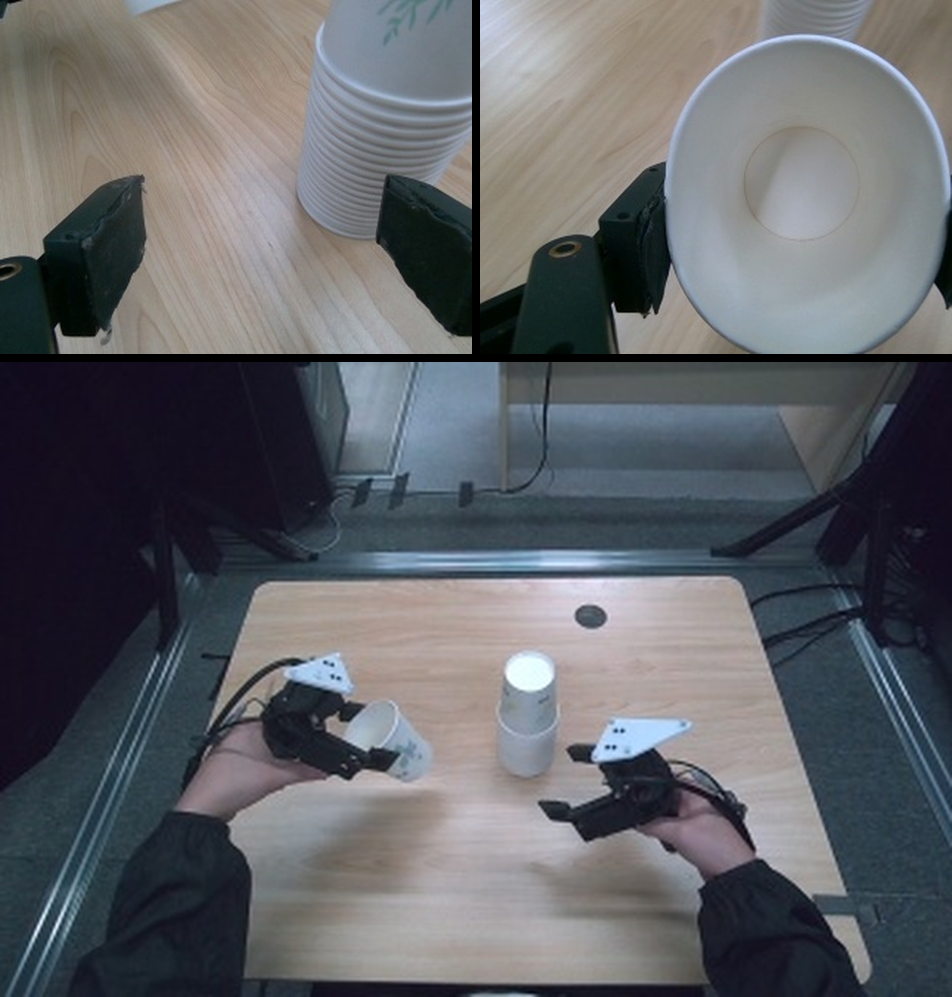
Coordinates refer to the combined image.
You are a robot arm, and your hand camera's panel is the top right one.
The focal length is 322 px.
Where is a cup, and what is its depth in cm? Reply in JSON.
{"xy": [806, 200], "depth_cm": 13.0}
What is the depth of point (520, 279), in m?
0.196
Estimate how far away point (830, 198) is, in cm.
12.8
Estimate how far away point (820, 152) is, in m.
0.127
